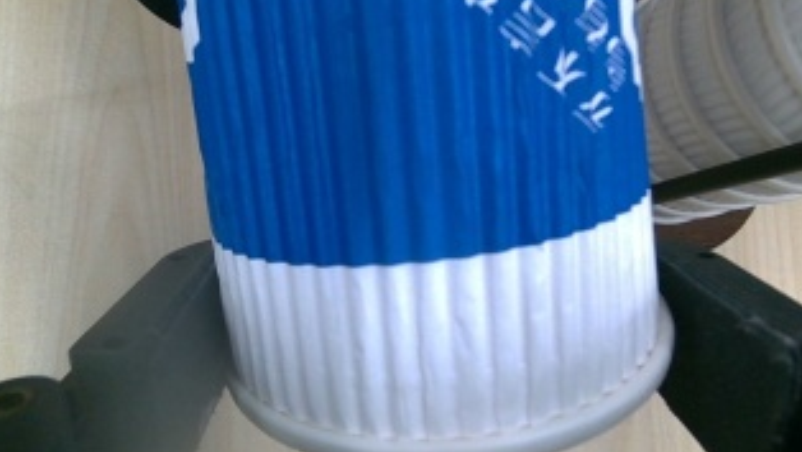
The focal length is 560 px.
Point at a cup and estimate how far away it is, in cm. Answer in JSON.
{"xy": [417, 123], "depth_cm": 5.3}
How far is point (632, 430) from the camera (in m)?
0.217
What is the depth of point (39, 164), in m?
0.189
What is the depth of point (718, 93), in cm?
13.8
